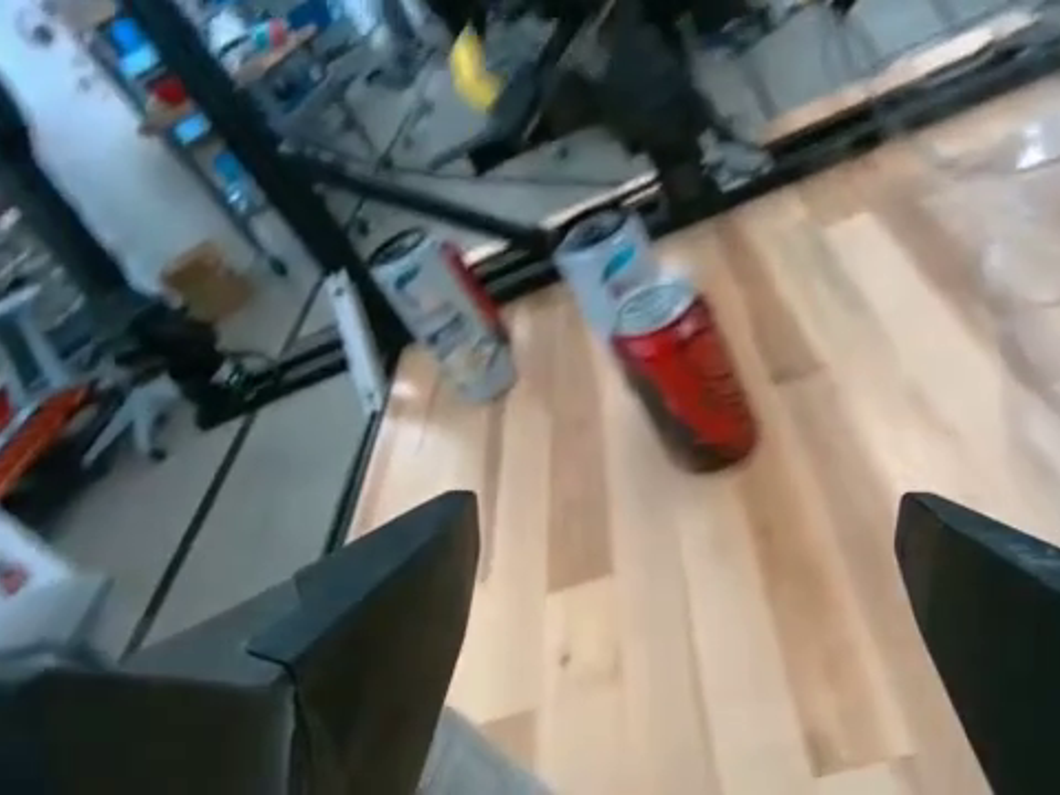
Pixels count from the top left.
**Flicking between left and right images of a stereo camera here, which would appear to jump less: the red can located at (670, 345) or the silver can located at (444, 308)?**
the silver can

**Suppose someone mistakenly exchanged the positions of the red can located at (670, 345) and the silver can located at (444, 308). Would the red can located at (670, 345) end up on the right or left of the silver can located at (444, 308) from this camera's view?**
left

**Would choosing the silver can located at (444, 308) be an error if the request was for whichever of the silver can located at (444, 308) and the red can located at (670, 345) is further left in the image?**
no

**Would a camera move just long enough to touch the silver can located at (444, 308) be too short to touch the red can located at (670, 345)?**
no

